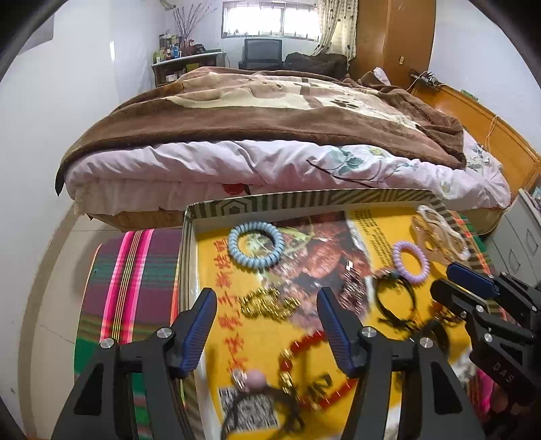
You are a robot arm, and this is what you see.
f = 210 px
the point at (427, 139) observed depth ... 65.0 cm.
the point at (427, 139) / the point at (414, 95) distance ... 124.4 cm.
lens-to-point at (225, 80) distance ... 77.9 cm.
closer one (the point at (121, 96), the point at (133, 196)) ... The point at (133, 196).
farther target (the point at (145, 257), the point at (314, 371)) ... The point at (145, 257).
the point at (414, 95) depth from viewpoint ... 123.6 cm.
